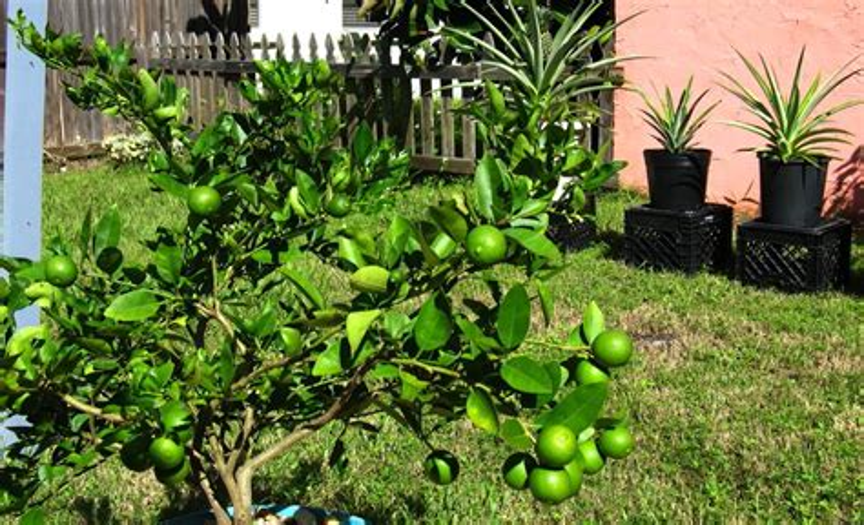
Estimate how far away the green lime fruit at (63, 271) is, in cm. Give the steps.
Edge pixels: (44, 271), (78, 271)
Actual span ≈ 4.7 cm
Apparent span = 78 − 44 = 34 px
Focal length ≈ 1130 px
Depth = focal length × actual span ÷ apparent span = 1130 × 4.7 ÷ 34 = 156.2 cm
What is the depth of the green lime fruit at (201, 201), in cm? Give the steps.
Edge pixels: (187, 201), (221, 201)
Actual span ≈ 5.1 cm
Apparent span = 221 − 187 = 34 px
Depth = focal length × actual span ÷ apparent span = 1130 × 5.1 ÷ 34 = 169.5 cm
